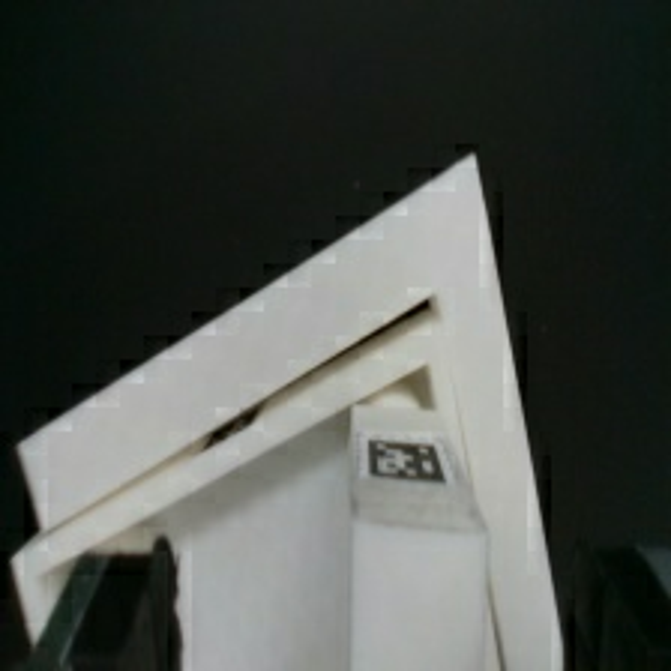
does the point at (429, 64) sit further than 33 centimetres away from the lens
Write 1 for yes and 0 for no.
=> 0
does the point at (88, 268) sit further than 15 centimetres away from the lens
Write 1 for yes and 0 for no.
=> 1
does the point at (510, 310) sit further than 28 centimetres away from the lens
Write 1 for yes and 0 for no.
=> 0
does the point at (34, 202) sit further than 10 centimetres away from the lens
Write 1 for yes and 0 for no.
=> 1
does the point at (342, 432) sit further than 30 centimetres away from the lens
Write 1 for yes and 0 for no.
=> 0
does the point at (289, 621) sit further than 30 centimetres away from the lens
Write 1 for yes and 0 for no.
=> 0
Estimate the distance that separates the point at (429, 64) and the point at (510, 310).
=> about 6.3 centimetres
